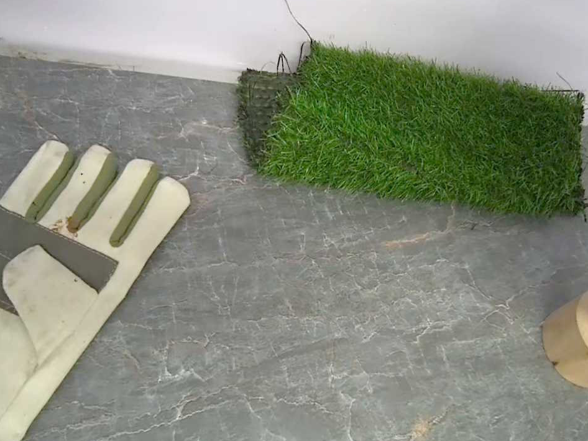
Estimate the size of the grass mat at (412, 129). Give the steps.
Actual size ≈ 38.5 cm
Endpoints: (237, 101), (584, 157)
Size in the image = sqrt((584 - 237)^2 + (157 - 101)^2) = 351 px
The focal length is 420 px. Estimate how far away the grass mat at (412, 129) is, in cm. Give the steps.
Depth = focal length * actual size / size in the image = 420 * 38.5 / 351 = 46.1 cm
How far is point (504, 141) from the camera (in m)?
0.466
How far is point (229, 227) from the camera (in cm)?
40.1
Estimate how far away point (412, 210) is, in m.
0.449
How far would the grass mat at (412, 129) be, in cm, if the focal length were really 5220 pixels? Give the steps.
Depth = focal length * actual size / size in the image = 5220 * 38.5 / 351 = 572.6 cm
